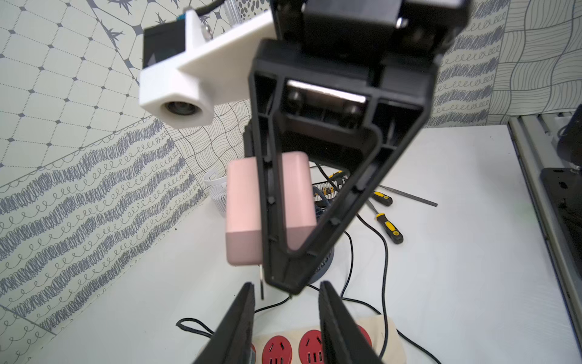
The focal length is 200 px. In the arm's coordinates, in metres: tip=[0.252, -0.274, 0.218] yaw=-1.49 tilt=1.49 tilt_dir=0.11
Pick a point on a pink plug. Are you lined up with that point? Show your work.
Pink plug: at (242, 204)
Where the gripper would land if it went straight down: (287, 293)
Error right in the image ≈ -0.009 m
Error up in the image ≈ 0.020 m
Image right, in the arm's axes = (cos(yaw), sin(yaw)) = (cos(-1.49), sin(-1.49)) = (0.081, -0.997)
Image up, in the arm's axes = (-sin(yaw), cos(yaw)) = (0.997, 0.081)
Move = error right * image right + error up * image up = -0.009 * (0.081, -0.997) + 0.020 * (0.997, 0.081) = (0.019, 0.011) m
New position = tip + move = (0.252, -0.274) + (0.019, 0.011) = (0.271, -0.263) m
Distance to move = sqrt(0.019^2 + 0.011^2) = 0.022 m
Lined up (within 0.02 m)? 0.022 >= 0.02, so no
